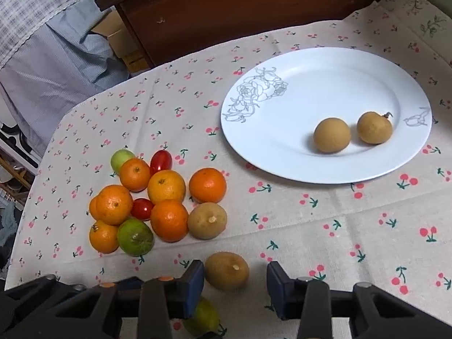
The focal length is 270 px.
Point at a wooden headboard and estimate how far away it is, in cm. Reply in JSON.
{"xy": [182, 7], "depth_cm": 35.4}
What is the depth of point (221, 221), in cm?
19.3
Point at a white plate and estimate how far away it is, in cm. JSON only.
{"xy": [273, 110], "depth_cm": 25.6}
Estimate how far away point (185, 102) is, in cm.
31.7
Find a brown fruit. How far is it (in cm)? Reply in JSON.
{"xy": [226, 269], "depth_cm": 16.5}
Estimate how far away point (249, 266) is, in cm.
18.3
